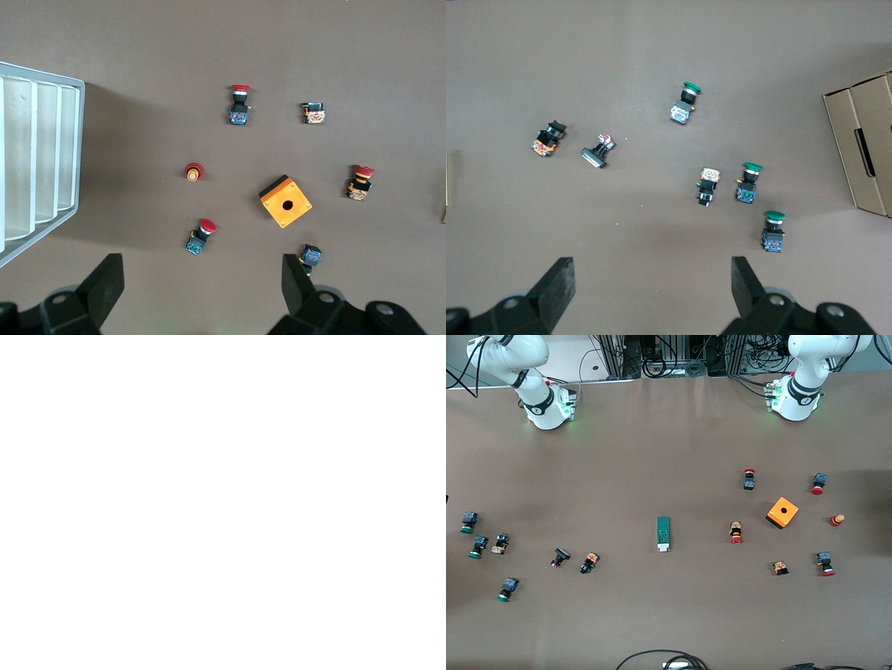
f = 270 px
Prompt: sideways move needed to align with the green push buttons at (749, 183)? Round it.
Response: 17 centimeters to the right

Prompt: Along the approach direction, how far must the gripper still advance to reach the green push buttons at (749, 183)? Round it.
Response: about 37 centimeters

